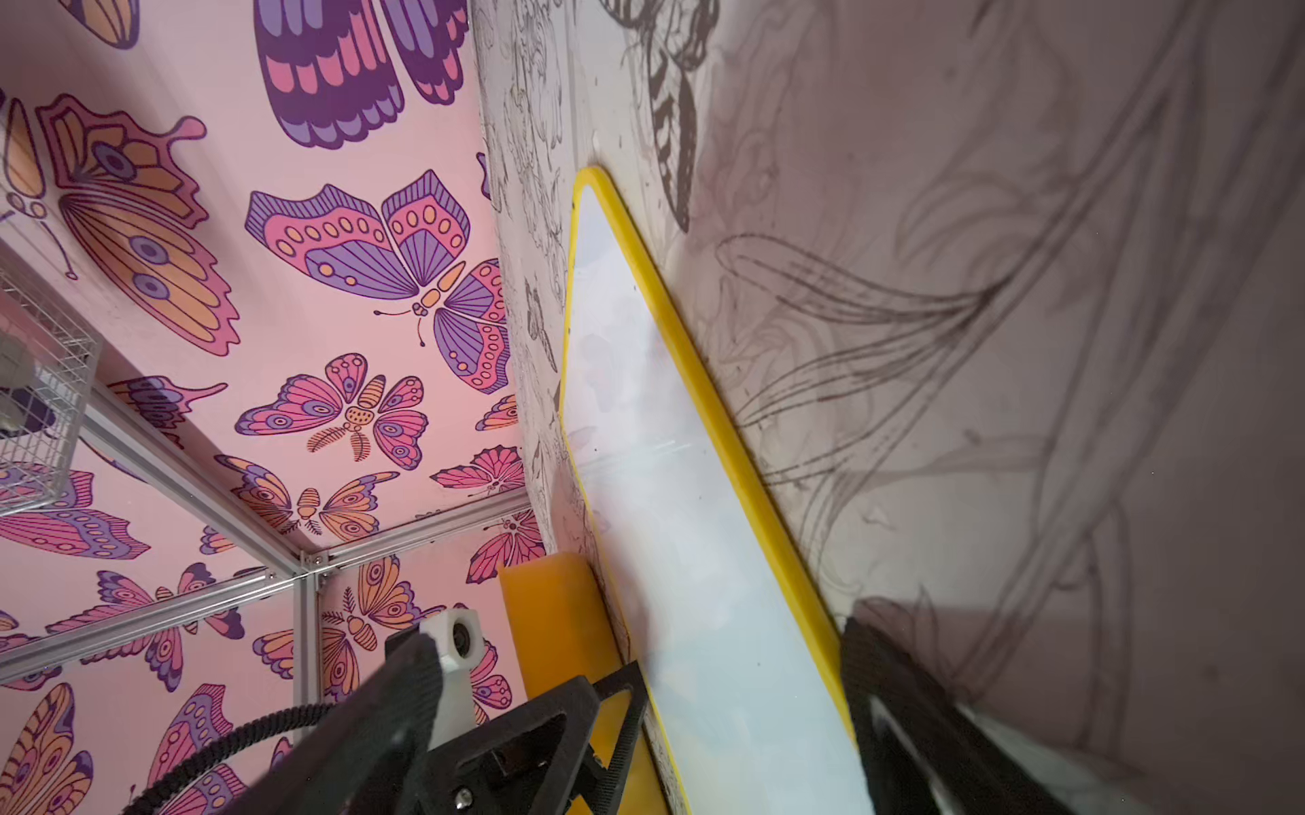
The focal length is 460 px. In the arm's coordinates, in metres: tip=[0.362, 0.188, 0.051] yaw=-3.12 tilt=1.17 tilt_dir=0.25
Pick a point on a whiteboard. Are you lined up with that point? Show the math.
Whiteboard: at (758, 742)
Spot straight below the gripper: (797, 588)
Error right in the picture ≈ 0.005 m (measured parallel to the ground, though from here the point appears left of the landing spot)
Error up in the picture ≈ -0.081 m
Picture right, in the arm's axes = (cos(yaw), sin(yaw)) = (cos(-3.12), sin(-3.12)) = (-1.000, -0.022)
Picture up, in the arm's axes = (-sin(yaw), cos(yaw)) = (0.022, -1.000)
Move = error right × picture right + error up × picture up = 0.005 × (-1.000, -0.022) + (-0.081) × (0.022, -1.000) = (-0.007, 0.081) m
Goal = tip + move = (0.362, 0.188) + (-0.007, 0.081) = (0.355, 0.269) m
Length of the move = √((-0.007)² + 0.081²) = 0.081 m
Lined up (within 0.02 m)? 0.081 ≥ 0.02, so no
